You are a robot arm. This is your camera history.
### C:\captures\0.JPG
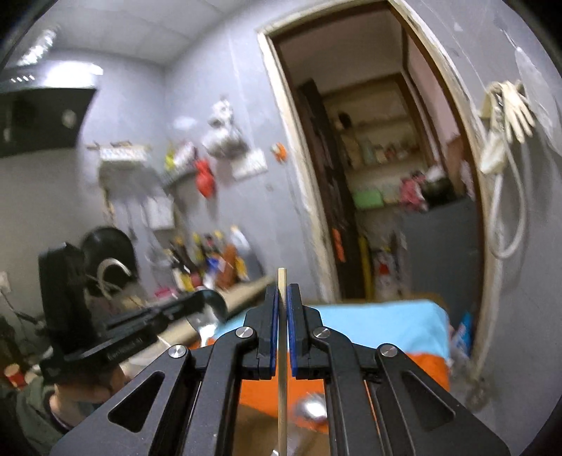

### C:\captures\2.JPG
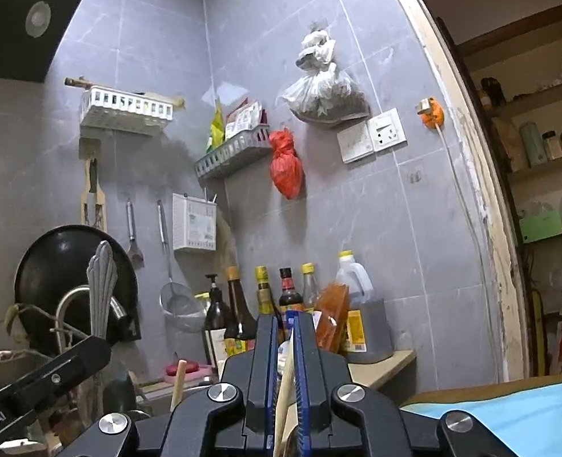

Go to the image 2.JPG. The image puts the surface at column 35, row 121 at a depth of 0.718 meters.
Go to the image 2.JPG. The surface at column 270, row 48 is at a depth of 1.024 meters.
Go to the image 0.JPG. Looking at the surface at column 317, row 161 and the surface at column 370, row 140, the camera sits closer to the surface at column 317, row 161.
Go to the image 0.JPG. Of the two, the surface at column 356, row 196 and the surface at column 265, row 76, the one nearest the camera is the surface at column 265, row 76.
